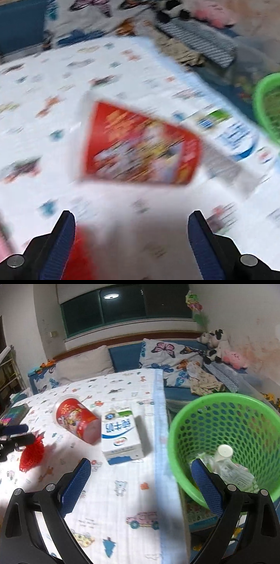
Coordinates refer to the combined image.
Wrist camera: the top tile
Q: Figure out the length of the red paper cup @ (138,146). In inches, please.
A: 4.1 inches
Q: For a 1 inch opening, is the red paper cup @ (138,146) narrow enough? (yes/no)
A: no
